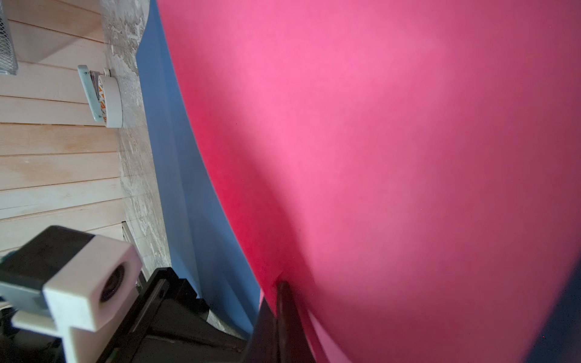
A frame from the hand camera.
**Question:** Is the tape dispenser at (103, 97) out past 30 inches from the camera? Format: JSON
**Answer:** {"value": false}

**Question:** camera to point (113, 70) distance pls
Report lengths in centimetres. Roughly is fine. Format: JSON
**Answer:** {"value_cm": 39}

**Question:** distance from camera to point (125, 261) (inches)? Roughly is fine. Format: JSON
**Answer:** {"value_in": 4}

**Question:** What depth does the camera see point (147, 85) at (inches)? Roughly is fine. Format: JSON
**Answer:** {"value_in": 10}

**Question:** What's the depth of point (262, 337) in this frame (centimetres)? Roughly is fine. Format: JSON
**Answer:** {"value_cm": 6}

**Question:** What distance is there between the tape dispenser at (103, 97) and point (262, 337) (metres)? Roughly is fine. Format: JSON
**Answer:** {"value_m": 0.50}

